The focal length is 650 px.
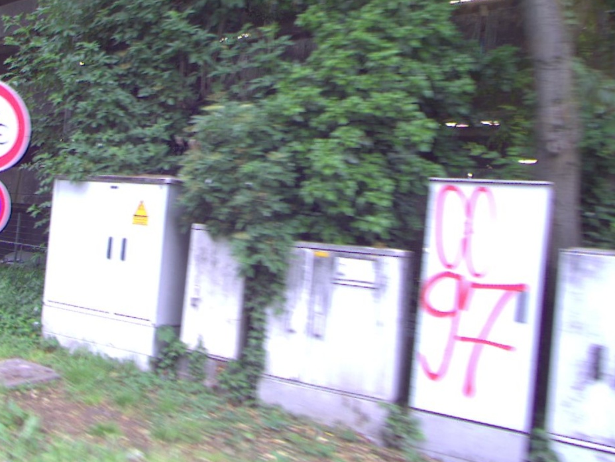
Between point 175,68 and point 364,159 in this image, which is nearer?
point 364,159

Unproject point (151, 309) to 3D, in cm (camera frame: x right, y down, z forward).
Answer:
(-146, 71, 598)

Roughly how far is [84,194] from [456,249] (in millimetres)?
3647

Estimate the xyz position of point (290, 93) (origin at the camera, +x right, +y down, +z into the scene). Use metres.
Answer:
(-0.16, -1.12, 5.56)

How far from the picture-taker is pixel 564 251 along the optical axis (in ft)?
17.3

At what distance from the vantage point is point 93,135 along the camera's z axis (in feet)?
24.0

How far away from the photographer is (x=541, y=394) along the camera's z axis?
5.53 m

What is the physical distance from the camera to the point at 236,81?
6265 mm

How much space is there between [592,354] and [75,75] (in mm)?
5633

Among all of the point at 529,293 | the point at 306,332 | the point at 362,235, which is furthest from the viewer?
the point at 362,235

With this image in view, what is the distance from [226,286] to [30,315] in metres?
3.07

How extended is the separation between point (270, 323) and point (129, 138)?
8.88ft

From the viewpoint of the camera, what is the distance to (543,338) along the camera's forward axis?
17.7ft

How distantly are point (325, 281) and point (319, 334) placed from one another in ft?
1.35

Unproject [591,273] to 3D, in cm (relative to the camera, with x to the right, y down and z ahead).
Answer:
(183, 27, 463)

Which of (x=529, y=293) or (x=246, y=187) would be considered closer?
(x=529, y=293)

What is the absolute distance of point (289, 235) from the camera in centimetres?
533

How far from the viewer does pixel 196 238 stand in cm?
585

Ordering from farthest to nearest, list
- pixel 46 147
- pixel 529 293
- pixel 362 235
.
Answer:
pixel 46 147 > pixel 362 235 > pixel 529 293

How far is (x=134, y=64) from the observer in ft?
22.4

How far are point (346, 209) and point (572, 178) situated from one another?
167 centimetres

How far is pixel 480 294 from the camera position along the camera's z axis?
489 centimetres
